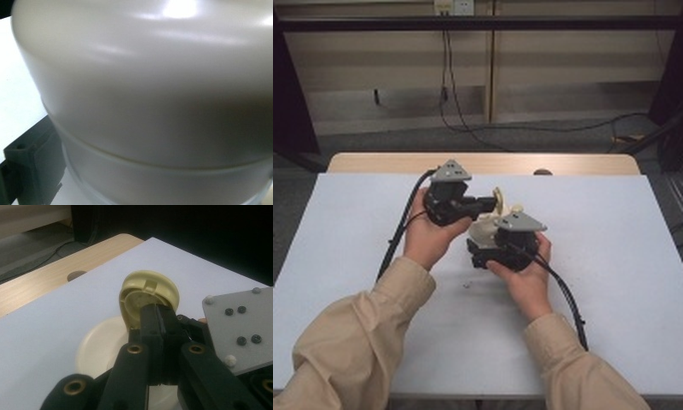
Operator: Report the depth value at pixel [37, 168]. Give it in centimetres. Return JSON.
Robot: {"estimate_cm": 6}
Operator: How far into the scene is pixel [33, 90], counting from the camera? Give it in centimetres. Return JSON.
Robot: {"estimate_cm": 20}
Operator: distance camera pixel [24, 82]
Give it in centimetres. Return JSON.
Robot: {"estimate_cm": 21}
